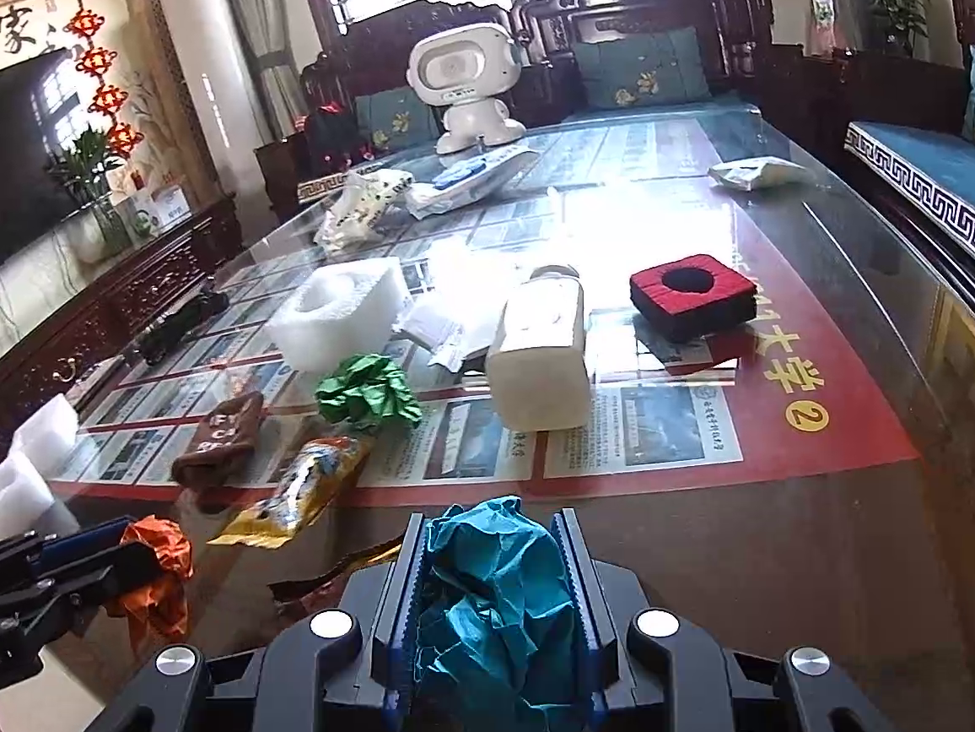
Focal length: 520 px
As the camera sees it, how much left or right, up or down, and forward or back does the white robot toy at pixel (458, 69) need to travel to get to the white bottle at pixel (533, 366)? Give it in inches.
3.4 inches right, 28.6 inches down, 29.6 inches back.
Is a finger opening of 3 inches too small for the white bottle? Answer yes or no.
No.
